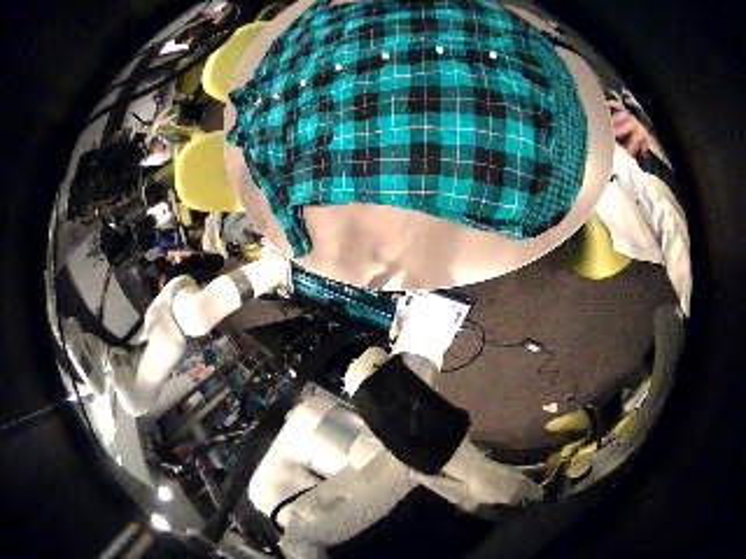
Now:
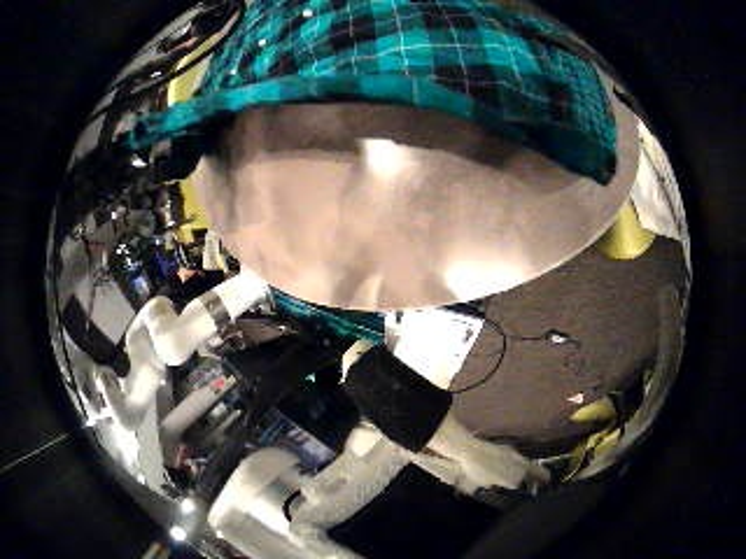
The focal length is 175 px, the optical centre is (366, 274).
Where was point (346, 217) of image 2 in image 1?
[391, 226]
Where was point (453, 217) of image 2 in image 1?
[457, 236]
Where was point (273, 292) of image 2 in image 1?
[293, 276]
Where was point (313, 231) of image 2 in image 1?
[363, 232]
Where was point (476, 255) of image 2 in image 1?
[467, 258]
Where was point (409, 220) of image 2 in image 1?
[431, 234]
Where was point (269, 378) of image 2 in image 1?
[296, 347]
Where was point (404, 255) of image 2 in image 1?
[425, 254]
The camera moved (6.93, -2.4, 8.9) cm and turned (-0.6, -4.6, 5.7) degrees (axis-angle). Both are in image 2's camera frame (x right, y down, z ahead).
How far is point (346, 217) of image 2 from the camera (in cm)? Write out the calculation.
Match in image 1: (391, 226)
Lens distortion: small
With the camera's turn undone = (391, 226) rotated by (0.6, 4.6, -5.7) degrees = (401, 220)
Shift in x = 401 − 346 = 55 px
Pixels from centre = 401 − 366 = 35 px
Depth = (focal length × move right − pixels from centre × move ahead) / shift = (175 × 6.93 − 35 × 8.9) / 55 = (1212.75 − 311.5) / 55 = 901.25 / 55 = 16.4 cm
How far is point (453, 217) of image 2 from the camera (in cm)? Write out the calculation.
Match in image 1: (457, 236)
Lens distortion: too large to triangulate
Depth ≈ 12.1 cm
